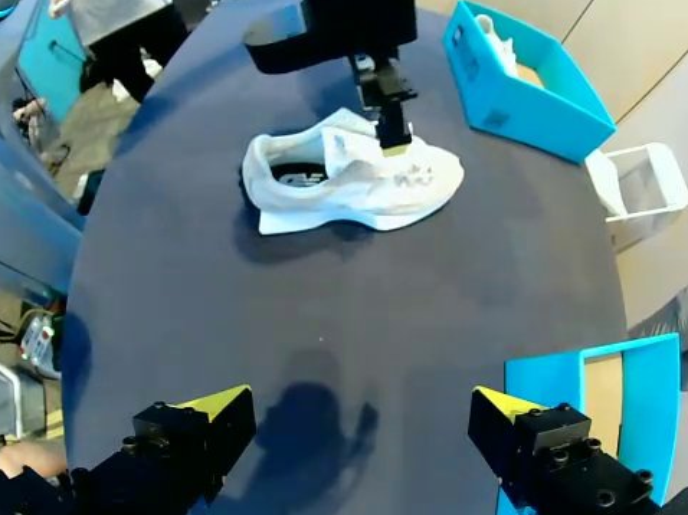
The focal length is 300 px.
how far away is the shoe near (501, 49) from the camera in this shot
Measure in inches. Return JSON.

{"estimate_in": 18.6}

I'd like the distance from the camera to pixel (160, 217). Measure in inches. Return JSON.

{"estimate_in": 14.8}

Need depth of pixel (390, 478) from the camera. Measure in inches. Return JSON.

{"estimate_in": 11.3}

Give me the range from the camera to pixel (410, 484). Measure in inches. Return JSON.

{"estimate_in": 11.2}

